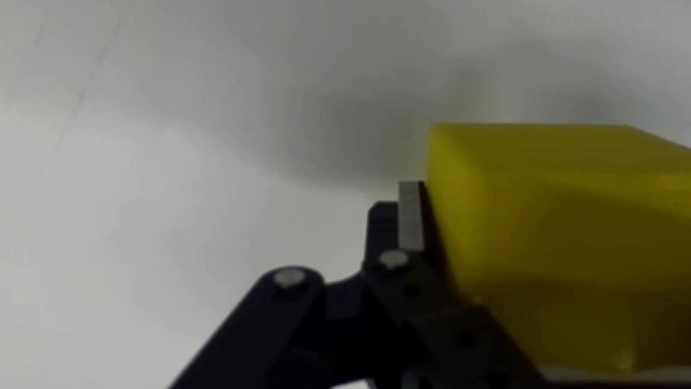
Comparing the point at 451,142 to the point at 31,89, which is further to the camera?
the point at 31,89

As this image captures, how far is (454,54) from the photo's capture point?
198 mm

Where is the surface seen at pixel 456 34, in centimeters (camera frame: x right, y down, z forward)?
(3.4, -4.9, 19.6)

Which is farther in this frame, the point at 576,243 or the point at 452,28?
the point at 452,28

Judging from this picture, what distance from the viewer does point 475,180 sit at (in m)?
0.115

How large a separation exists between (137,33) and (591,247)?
140mm

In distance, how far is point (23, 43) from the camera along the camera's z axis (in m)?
0.191

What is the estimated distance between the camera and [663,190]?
0.363 feet

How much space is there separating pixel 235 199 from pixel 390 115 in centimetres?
5.3

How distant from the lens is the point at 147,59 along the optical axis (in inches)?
7.61

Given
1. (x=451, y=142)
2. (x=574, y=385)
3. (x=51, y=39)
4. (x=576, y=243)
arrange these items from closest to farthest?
(x=574, y=385)
(x=576, y=243)
(x=451, y=142)
(x=51, y=39)

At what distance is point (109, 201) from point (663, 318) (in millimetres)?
154

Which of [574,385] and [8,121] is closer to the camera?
[574,385]

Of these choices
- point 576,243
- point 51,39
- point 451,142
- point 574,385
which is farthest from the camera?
point 51,39

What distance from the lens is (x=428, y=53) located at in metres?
0.197

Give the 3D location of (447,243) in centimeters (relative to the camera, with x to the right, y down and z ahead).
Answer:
(2.0, 1.0, 13.1)

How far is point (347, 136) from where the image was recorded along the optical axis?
20.2 centimetres

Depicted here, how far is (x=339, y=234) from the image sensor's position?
0.209 meters

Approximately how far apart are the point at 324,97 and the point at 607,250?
0.107m

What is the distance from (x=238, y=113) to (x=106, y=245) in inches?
2.19

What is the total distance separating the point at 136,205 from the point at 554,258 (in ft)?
0.434

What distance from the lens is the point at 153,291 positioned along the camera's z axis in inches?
8.25

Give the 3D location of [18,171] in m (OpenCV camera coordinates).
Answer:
(-0.093, -0.007, 0.199)
